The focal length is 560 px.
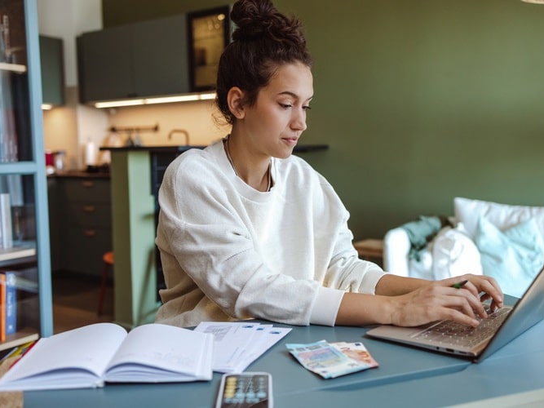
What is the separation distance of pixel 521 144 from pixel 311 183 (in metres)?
2.31

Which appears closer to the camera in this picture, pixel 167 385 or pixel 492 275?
pixel 167 385

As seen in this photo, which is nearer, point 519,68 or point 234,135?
point 234,135

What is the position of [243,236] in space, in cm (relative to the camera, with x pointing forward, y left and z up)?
(119, 6, -7)

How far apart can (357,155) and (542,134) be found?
3.87 ft

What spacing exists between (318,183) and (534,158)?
2.28m

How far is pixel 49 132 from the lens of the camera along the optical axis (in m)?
5.64

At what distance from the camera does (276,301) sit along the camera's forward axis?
1088mm

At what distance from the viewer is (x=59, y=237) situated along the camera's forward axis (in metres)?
5.16

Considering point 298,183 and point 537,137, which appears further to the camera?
point 537,137

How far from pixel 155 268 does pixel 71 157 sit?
254 cm

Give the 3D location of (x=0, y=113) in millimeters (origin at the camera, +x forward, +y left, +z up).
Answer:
(1799, 871, 289)

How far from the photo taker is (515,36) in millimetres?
3275

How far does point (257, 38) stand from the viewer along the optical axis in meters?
1.30

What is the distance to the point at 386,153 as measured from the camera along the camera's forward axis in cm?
380

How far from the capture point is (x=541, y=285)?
92 centimetres

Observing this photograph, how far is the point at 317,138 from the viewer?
13.6ft

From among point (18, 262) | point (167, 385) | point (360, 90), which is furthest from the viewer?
point (360, 90)

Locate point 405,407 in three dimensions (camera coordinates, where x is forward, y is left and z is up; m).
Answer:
(0.75, -0.18, -0.27)

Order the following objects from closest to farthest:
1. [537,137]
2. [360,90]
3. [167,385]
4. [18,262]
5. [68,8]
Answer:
1. [167,385]
2. [18,262]
3. [537,137]
4. [360,90]
5. [68,8]

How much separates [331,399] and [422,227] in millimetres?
2542

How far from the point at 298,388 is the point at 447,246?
7.03 ft

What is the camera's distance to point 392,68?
147 inches
